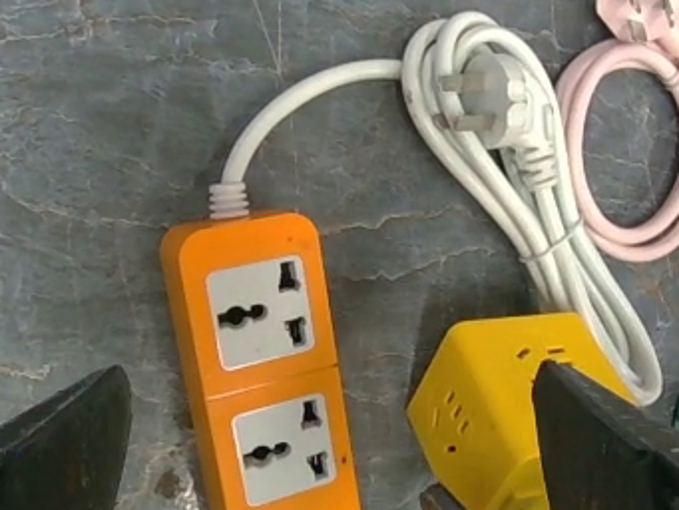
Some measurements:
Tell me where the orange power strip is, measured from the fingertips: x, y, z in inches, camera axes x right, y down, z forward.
-1.2, -0.8, 4.3
